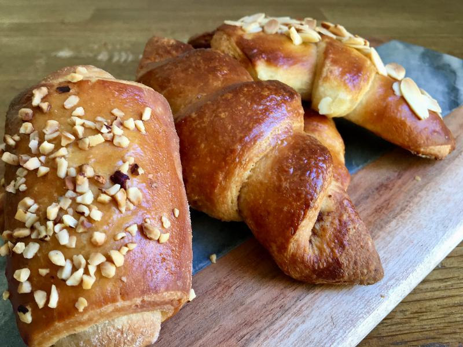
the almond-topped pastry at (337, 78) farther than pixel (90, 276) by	86 millimeters.
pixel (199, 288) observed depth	264 millimeters.
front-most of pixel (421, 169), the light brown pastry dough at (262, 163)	The light brown pastry dough at (262, 163).
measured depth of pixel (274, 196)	260 millimeters.
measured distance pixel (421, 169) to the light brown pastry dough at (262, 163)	95 millimeters.
